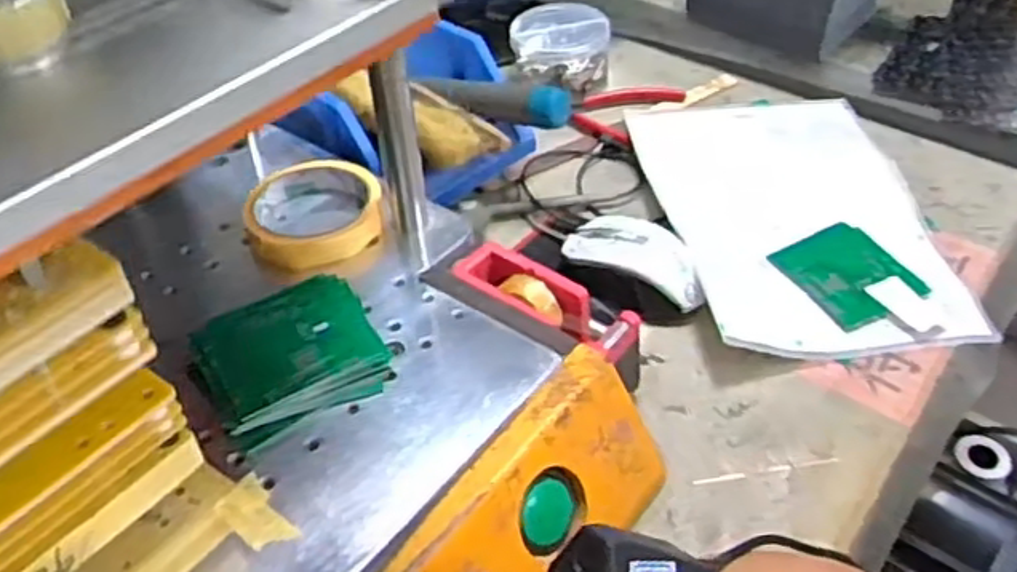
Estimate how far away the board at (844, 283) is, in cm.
70.9
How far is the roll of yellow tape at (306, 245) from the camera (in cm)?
63.6
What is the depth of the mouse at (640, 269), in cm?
69.3
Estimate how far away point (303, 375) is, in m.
0.526
